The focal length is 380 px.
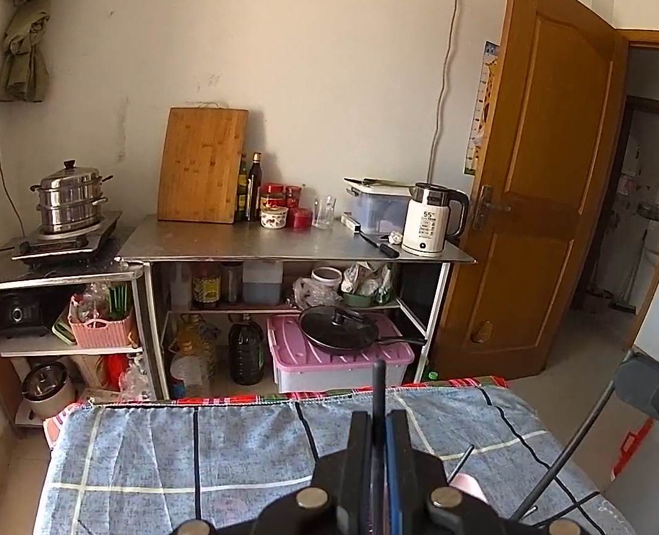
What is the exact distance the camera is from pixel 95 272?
963 mm

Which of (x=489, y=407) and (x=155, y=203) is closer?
(x=489, y=407)

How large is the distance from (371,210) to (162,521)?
1.235m

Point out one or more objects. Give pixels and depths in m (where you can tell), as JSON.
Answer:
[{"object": "steamer pot", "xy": [70, 199], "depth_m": 1.006}, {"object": "blue checked cloth", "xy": [163, 486], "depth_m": 0.384}, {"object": "wooden door", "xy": [542, 175], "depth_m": 1.375}, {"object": "thin black chopstick", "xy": [378, 386]}, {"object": "steel counter", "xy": [289, 251], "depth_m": 1.195}]

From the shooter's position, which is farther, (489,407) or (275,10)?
(275,10)

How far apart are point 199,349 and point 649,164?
154.59 inches

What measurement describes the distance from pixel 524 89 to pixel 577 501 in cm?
137.7

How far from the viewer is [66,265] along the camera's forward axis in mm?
974

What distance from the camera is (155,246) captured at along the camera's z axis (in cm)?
110.9

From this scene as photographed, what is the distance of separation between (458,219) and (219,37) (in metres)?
1.135

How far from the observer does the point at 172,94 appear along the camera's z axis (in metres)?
1.273

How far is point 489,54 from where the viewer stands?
1485 millimetres

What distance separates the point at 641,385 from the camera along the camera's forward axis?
10.5cm

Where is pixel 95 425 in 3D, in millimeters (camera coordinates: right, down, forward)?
(-351, 211, 449)

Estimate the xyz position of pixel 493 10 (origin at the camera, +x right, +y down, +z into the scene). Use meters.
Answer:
(0.709, -1.258, 1.396)

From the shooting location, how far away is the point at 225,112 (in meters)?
1.318

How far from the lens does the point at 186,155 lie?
52.27 inches

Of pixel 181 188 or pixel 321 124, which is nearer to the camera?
pixel 181 188
